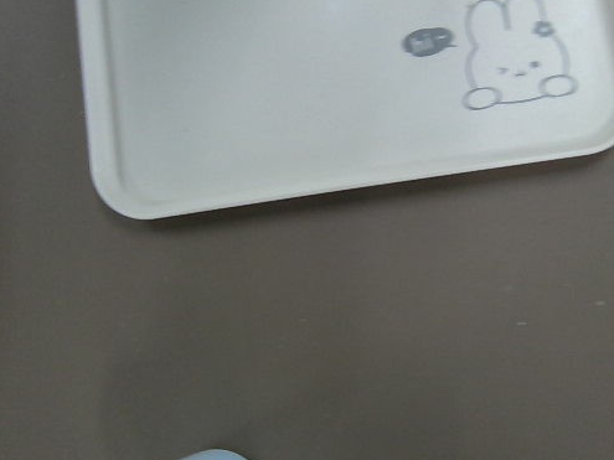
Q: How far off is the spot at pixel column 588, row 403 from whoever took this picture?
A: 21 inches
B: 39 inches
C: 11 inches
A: C
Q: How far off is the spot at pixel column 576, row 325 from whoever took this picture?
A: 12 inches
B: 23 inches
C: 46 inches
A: A
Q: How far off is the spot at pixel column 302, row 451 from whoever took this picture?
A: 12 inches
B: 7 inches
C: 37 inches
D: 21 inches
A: A
